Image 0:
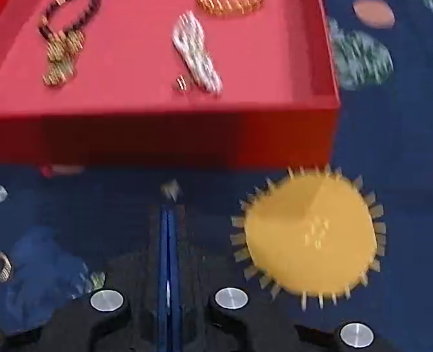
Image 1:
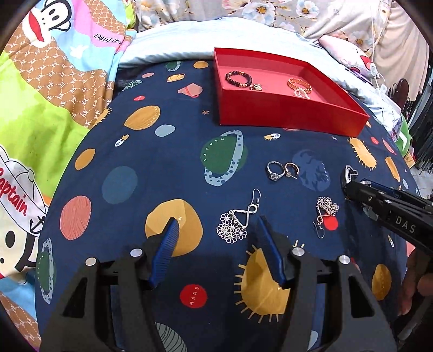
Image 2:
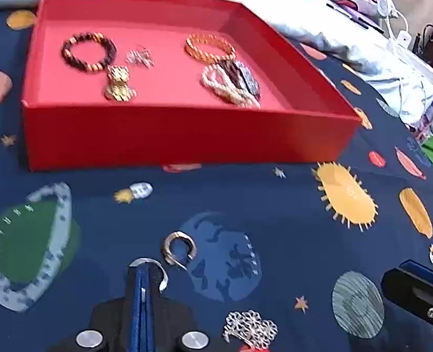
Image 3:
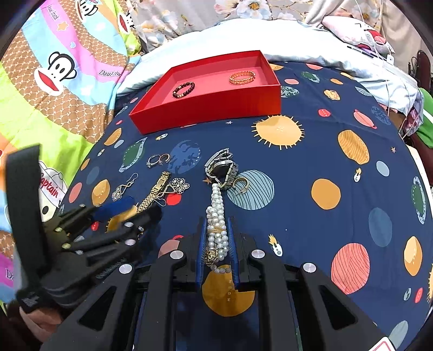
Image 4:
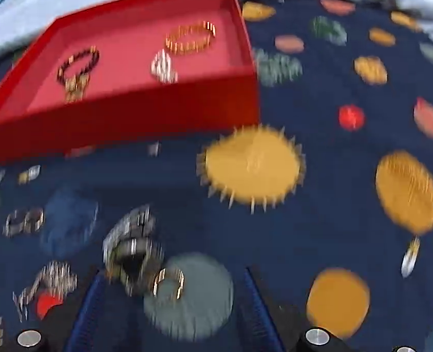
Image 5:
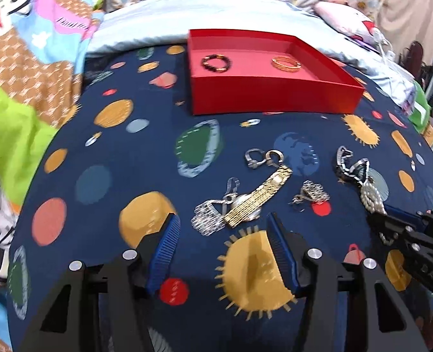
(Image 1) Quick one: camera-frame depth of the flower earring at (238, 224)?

5.0 inches.

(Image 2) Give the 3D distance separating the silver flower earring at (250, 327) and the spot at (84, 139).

5.3 inches.

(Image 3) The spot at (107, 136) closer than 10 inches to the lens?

No.

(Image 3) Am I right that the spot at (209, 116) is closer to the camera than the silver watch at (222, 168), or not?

No.

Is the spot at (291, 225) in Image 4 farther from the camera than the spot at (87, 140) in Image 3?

No.

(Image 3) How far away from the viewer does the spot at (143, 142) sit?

10.3 inches.

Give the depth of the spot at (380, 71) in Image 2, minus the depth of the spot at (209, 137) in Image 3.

13.5 inches.

